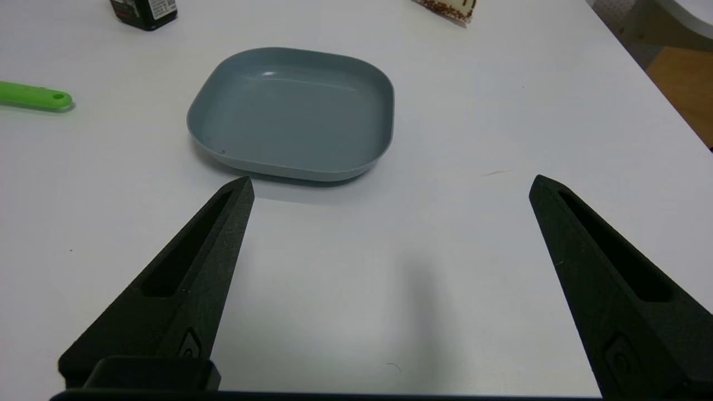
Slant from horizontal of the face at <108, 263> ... 0 deg
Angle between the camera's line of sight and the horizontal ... 50 deg
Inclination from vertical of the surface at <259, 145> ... 88 deg
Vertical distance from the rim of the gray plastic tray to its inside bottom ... 1.8 centimetres
